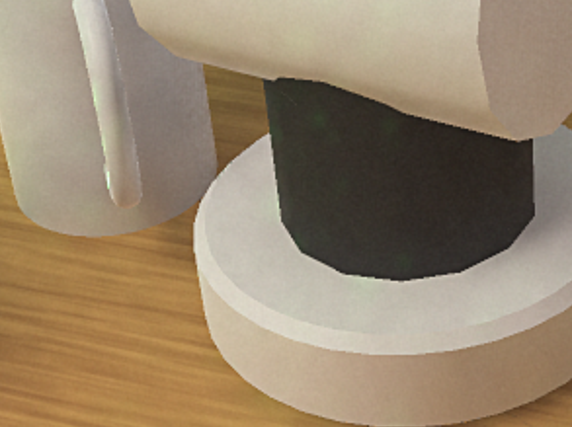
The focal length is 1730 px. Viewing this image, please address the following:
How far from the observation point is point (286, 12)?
444 mm

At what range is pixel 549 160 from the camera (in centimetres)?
54.0

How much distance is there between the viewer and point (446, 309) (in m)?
0.487

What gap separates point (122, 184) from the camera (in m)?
0.540

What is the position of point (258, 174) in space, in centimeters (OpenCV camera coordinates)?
(-0.9, -1.2, 55.1)

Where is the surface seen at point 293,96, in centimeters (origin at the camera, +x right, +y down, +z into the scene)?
(0.2, -3.3, 47.9)

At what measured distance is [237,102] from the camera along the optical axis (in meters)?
0.654

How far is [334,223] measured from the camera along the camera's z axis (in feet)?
1.623

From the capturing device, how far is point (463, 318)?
0.482 meters

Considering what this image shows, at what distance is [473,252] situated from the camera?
0.498 metres

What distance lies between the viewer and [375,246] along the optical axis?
49.4cm
